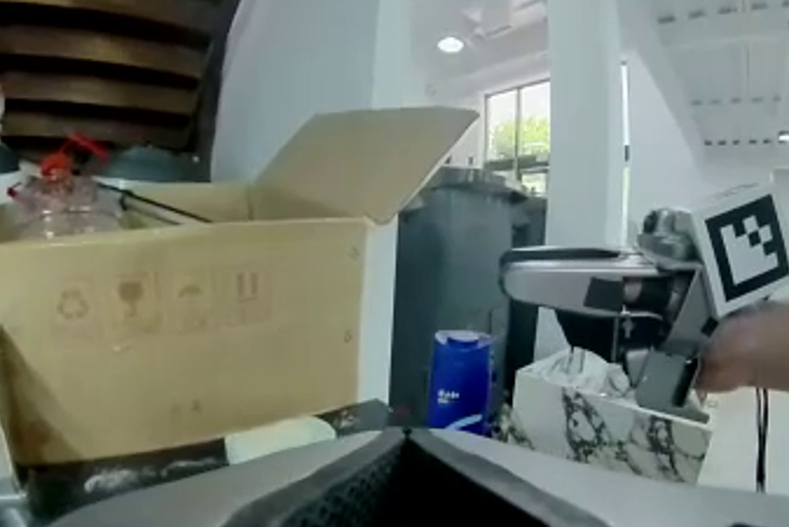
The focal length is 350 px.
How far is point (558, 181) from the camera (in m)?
1.306
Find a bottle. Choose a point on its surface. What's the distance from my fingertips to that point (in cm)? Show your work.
Where the fingertips would meet: pixel (427, 417), depth ~ 11.0 cm
Bottle: pixel (462, 380), depth ~ 30.0 cm
Ahead = object depth - fingertip depth = 30.0 - 11.0 = 19.0 cm
Right of the fingertips ~ 4.4 cm
Down from the fingertips ~ 5.8 cm
Distance = sqrt(ahead**2 + right**2 + down**2) = sqrt(19.0**2 + 4.4**2 + 5.8**2) = 20.3 cm
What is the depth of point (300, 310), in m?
0.435
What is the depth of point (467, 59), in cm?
556.0
